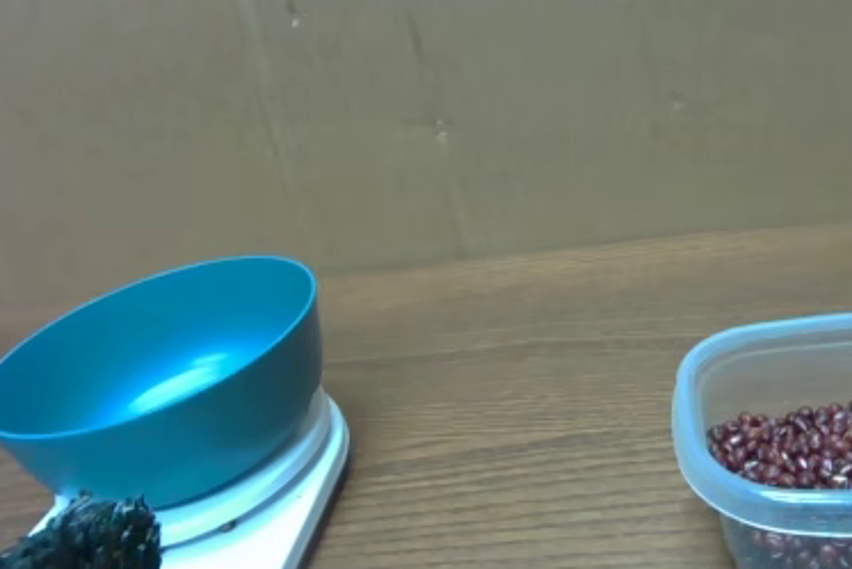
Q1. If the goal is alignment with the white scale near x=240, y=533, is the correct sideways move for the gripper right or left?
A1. Left.

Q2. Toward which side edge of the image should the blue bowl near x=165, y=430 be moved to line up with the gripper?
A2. Right.

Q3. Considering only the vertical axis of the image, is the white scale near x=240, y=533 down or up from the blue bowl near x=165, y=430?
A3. Down.

